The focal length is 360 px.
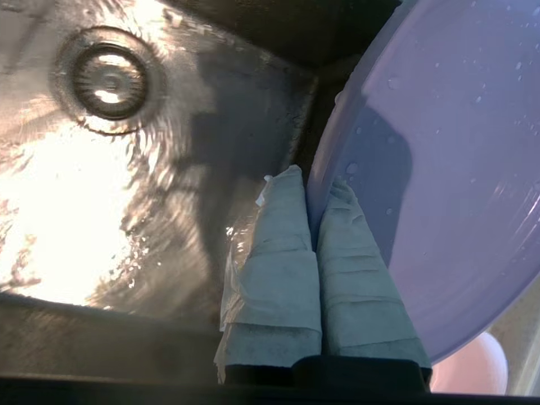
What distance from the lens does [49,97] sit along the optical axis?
0.413m

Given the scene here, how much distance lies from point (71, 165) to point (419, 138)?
0.409 metres

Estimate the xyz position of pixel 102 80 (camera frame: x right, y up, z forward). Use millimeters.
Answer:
(-200, 145, 428)

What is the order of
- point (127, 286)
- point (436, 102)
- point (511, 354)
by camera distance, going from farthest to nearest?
point (127, 286), point (511, 354), point (436, 102)

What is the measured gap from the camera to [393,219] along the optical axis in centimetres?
17.0

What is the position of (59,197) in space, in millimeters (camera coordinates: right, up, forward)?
(-252, 6, 432)

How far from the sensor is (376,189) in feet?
0.513

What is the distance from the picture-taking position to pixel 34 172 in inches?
16.49

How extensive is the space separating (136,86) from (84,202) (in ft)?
0.512

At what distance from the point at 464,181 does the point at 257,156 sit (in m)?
0.348

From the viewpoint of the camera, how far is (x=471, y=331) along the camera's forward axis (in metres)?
0.204

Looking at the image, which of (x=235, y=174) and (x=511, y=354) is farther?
(x=235, y=174)

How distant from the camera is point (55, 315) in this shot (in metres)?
0.432

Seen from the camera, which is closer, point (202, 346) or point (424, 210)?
point (424, 210)

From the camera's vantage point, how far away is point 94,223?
449mm

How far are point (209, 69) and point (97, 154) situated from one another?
0.578 ft

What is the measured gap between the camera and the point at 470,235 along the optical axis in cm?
20.0
